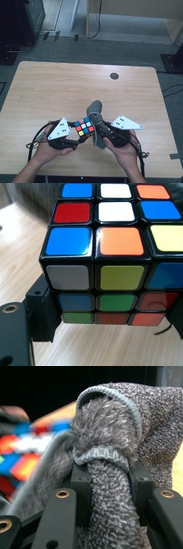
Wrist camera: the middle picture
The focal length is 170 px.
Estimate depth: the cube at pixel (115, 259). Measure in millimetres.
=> 64 mm
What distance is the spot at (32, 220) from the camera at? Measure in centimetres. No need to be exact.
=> 44 cm
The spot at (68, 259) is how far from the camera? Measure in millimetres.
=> 64 mm
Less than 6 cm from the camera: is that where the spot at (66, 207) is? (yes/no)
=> no
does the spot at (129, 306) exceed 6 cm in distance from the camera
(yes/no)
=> yes
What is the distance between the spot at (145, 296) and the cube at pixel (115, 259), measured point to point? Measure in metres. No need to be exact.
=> 0.03 m
